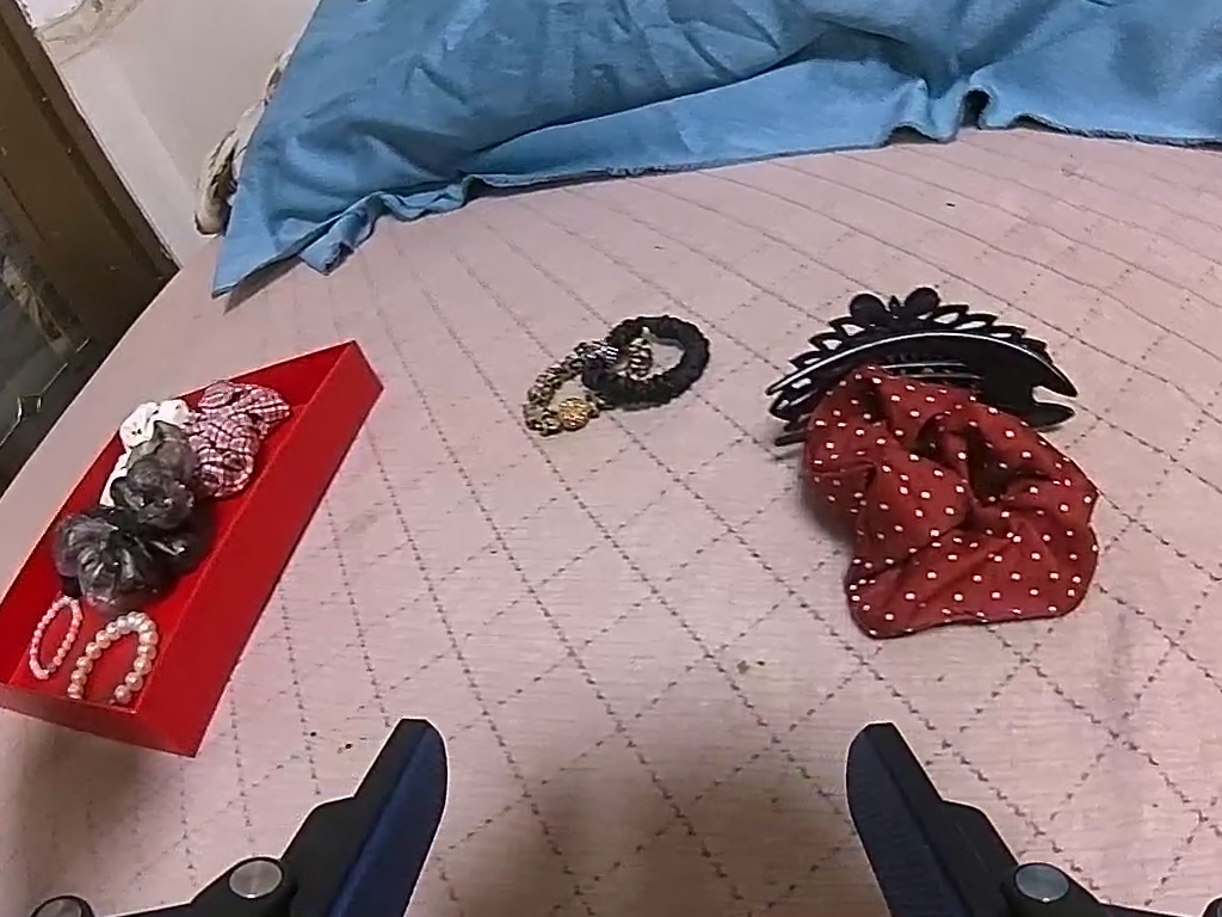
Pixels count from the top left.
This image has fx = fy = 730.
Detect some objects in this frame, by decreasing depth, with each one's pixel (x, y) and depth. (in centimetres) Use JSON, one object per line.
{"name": "red checkered scrunchie", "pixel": [226, 430], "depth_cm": 36.1}
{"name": "black scrunchie", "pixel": [616, 389], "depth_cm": 30.5}
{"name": "black scrunchie", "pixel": [110, 558], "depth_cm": 30.1}
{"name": "black hair claw clip", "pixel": [920, 337], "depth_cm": 22.9}
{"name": "red polka dot scrunchie", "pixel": [955, 509], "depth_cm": 19.1}

